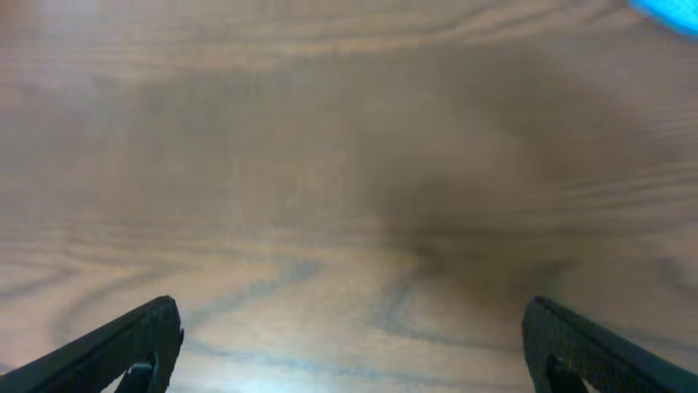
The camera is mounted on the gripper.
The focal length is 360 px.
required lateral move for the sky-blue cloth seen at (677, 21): right
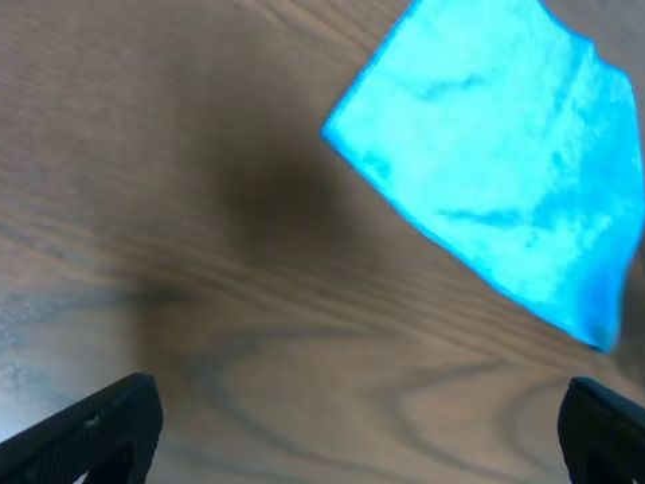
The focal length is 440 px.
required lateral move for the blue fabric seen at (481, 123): right
